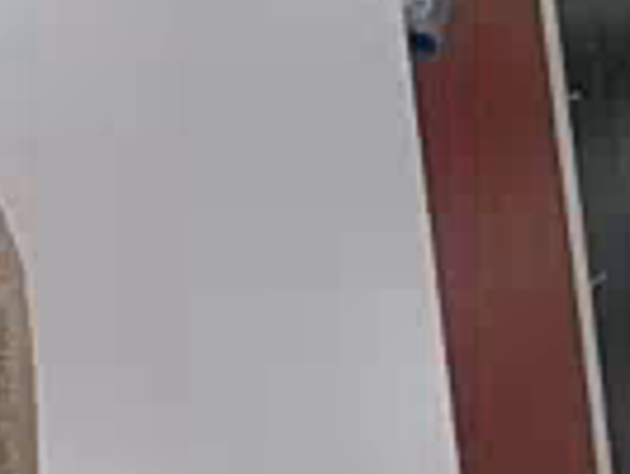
Which lies at the greater depth: the spot at (400, 324) or the spot at (68, 267)?

The spot at (400, 324).

distance camera the spot at (585, 343)
(Unit: inches)

121.0 inches.

the depth at the spot at (329, 92)? (Unit: inches)

17.4 inches.

Please determine how far apart the spot at (329, 92) and the spot at (585, 343) are. (Unit: inches)

108.1 inches.

Has the spot at (367, 386) got more than 42 inches of space between it and the camera? Answer yes or no.

No.

Is the spot at (461, 400) further back in the scene than the spot at (594, 239)? Answer yes or no.

No.

Next, the distance between the spot at (461, 400) and the spot at (400, 324). (Unit: inches)

78.6 inches.

What's the spatial distance between the spot at (68, 267) and the spot at (594, 239)? (Unit: inches)

117.8 inches.

